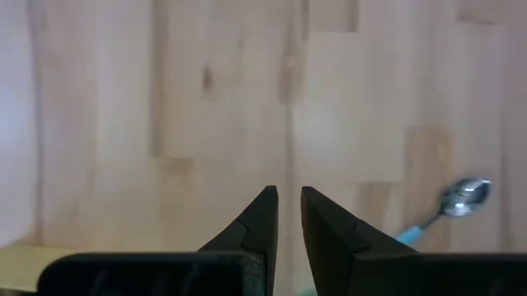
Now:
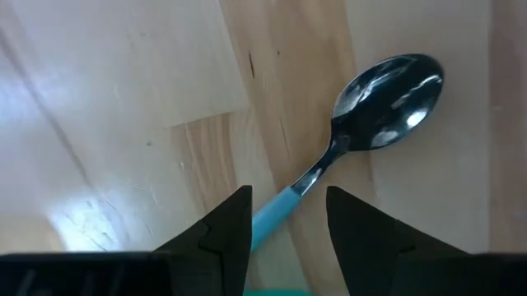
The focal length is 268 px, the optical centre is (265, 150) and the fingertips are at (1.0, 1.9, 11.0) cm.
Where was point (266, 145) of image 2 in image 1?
[404, 205]
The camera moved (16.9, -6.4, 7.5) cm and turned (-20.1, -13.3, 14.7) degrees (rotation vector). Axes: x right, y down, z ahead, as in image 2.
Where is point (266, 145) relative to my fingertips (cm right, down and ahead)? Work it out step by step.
In image 1: (404, 205)
Lens distortion: small
With the camera's turn undone = (404, 205) rotated by (20.1, 13.3, -14.7) degrees = (497, 58)
Parallax in x = 497 - 266 = 231 px
Pixels from centre = 497 - 265 = 232 px
Depth = (focal length * move right - pixels from centre * move ahead) / parallax = (268 * 16.9 - 232 * 7.5) / 231 = (4529.2 - 1740) / 231 = 2789.2 / 231 = 12.1 cm
Right of the camera = (x - centre x) * depth / focal length = (266 - 265) * 12.1 / 268 = 0.0 cm
Down from the camera = (y - centre y) * depth / focal length = (145 - 150) * 12.1 / 268 = -0.2 cm
From the fingertips = (right, down, depth) - fingertips = (0.0, -0.2, 12.1) - (1.0, 1.9, 11.0) = (-1.0, -2.1, 1.1) cm
Between the fingers? no
